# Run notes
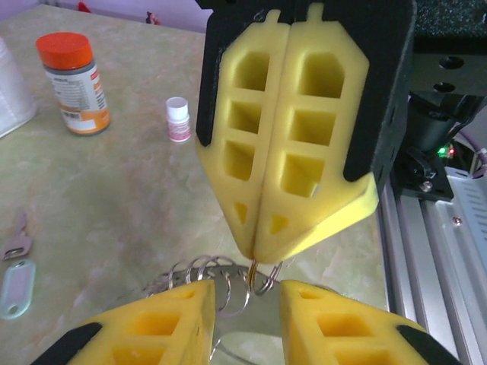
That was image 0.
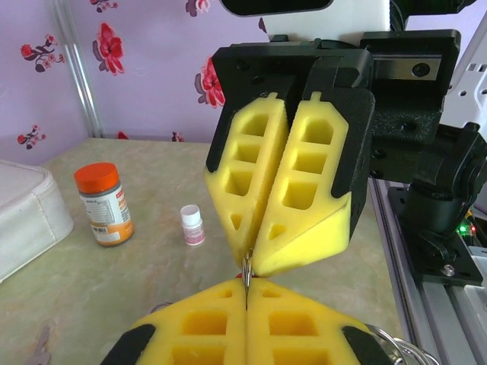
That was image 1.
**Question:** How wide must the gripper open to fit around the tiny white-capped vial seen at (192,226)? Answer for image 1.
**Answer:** roughly 2.7 cm

